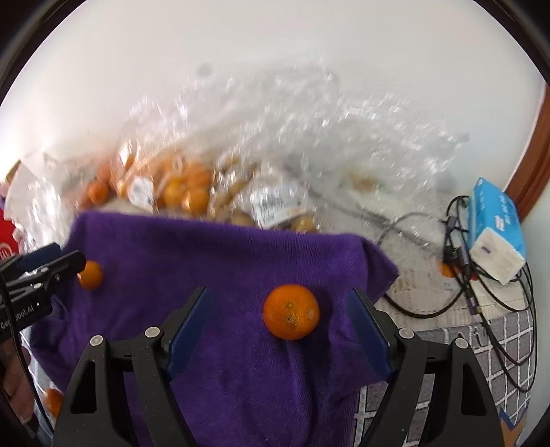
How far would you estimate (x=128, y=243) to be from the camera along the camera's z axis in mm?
192

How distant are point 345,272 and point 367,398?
0.11 m

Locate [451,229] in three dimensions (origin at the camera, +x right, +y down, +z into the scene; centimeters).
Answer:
(22.4, -0.5, 20.8)

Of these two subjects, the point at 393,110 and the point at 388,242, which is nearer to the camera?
the point at 393,110

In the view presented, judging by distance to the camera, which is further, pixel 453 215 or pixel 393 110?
pixel 453 215

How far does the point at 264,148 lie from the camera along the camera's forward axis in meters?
0.21

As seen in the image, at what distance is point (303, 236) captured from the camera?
0.17m

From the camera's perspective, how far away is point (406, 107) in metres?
0.15

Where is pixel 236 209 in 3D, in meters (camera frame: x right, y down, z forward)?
(-0.040, -0.023, 0.194)

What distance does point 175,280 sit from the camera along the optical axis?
0.580 ft

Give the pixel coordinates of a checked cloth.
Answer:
(498, 337)

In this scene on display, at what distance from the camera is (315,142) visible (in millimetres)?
197

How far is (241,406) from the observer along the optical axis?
114 millimetres

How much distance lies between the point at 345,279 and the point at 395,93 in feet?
0.77

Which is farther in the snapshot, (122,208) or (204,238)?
(122,208)

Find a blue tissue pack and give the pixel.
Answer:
(498, 227)

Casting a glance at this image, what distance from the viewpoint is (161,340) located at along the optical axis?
6.4 cm

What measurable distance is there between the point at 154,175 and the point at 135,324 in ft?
0.58

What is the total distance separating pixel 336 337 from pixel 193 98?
0.28 meters
